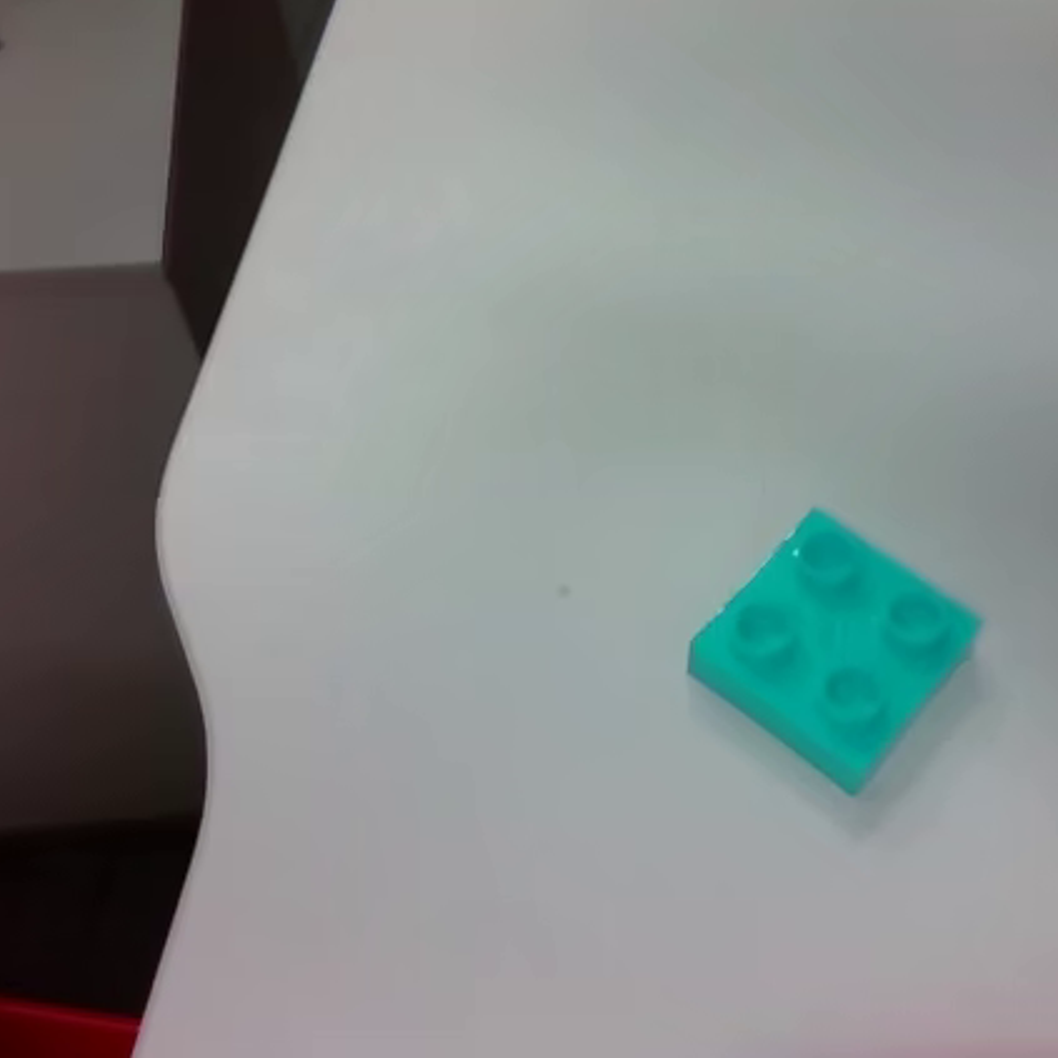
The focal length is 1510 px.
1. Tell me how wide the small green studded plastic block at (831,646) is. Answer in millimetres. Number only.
30
